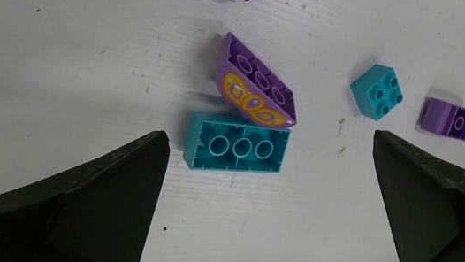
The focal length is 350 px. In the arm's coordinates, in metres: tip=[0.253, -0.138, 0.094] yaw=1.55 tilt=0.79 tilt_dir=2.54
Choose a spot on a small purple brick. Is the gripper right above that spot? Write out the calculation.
Small purple brick: at (247, 84)
Going straight down, the gripper lands at: (208, 97)
Gap right in the picture ≈ 0.013 m
Gap up in the picture ≈ 0.013 m
Picture right, in the arm's axes = (cos(yaw), sin(yaw)) = (cos(1.55), sin(1.55)) = (0.021, 1.000)
Picture up, in the arm's axes = (-sin(yaw), cos(yaw)) = (-1.000, 0.021)
Move = gap right × picture right + gap up × picture up = 0.013 × (0.021, 1.000) + 0.013 × (-1.000, 0.021) = (-0.013, 0.013) m
New position = tip + move = (0.253, -0.138) + (-0.013, 0.013) = (0.240, -0.125) m
Length of the move = √((-0.013)² + 0.013²) = 0.018 m
Lined up (within 0.02 m)? 0.018 < 0.02, so yes
